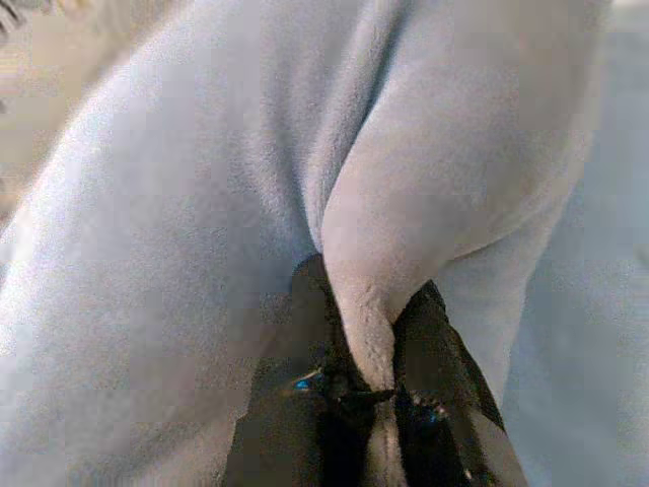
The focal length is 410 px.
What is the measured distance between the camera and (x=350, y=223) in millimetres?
73

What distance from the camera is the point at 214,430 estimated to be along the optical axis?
8.1 centimetres

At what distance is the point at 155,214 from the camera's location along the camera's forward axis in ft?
0.292

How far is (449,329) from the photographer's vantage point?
67mm

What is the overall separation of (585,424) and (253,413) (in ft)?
0.505

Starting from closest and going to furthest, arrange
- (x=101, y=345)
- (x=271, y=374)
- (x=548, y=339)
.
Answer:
1. (x=271, y=374)
2. (x=101, y=345)
3. (x=548, y=339)

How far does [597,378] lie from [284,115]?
15.8 centimetres

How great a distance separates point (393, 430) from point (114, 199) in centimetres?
7.4

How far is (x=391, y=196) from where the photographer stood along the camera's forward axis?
0.236ft

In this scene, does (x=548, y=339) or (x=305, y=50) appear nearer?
(x=305, y=50)

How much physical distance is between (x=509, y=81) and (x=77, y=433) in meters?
0.107

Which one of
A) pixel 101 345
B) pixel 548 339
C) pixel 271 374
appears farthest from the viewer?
pixel 548 339

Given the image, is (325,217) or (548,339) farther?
(548,339)

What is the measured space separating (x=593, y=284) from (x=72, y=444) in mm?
192

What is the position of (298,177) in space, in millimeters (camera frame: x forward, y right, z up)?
(90, -6, 14)

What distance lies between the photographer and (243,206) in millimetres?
91

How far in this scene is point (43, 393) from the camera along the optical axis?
3.17 inches

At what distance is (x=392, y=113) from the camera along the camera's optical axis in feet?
0.266

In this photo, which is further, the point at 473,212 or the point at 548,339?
the point at 548,339

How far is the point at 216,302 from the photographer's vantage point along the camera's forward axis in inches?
3.48

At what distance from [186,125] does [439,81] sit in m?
0.055

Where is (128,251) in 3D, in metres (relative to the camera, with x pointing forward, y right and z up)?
(0.087, -0.042, -0.003)

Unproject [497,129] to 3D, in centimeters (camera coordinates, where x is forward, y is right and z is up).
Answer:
(7.5, 3.2, 2.0)
